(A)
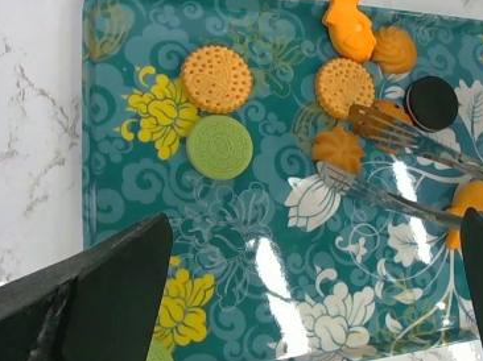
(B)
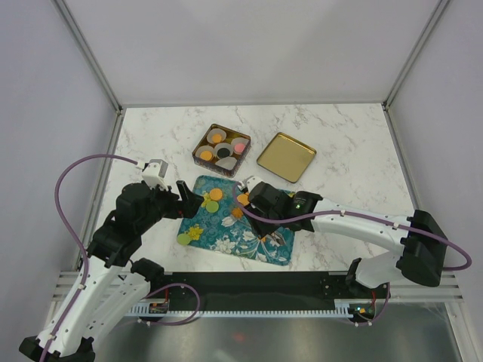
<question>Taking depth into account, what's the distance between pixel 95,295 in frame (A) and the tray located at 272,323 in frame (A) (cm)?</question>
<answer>roughly 25.8 cm</answer>
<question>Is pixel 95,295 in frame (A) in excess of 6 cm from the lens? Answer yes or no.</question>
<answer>yes</answer>
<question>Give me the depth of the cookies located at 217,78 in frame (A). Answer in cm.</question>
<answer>roughly 35.6 cm</answer>
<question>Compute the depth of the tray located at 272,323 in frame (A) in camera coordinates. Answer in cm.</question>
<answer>roughly 35.0 cm</answer>
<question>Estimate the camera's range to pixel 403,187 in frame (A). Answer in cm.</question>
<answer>roughly 39.1 cm</answer>
